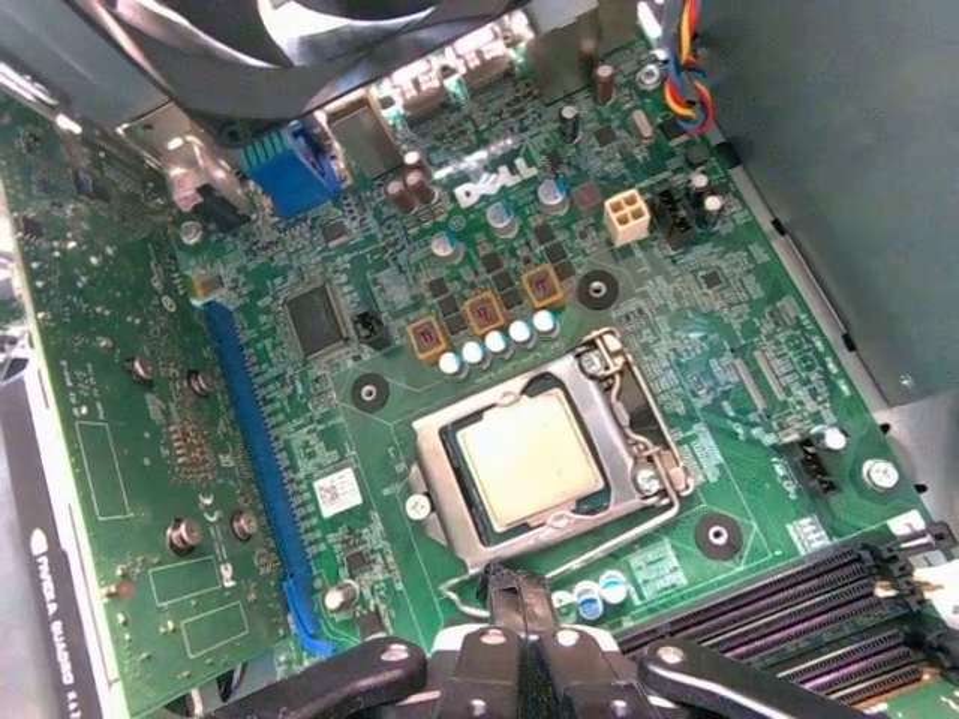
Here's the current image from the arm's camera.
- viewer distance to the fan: 13 centimetres
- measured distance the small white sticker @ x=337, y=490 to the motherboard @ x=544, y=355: 7 centimetres
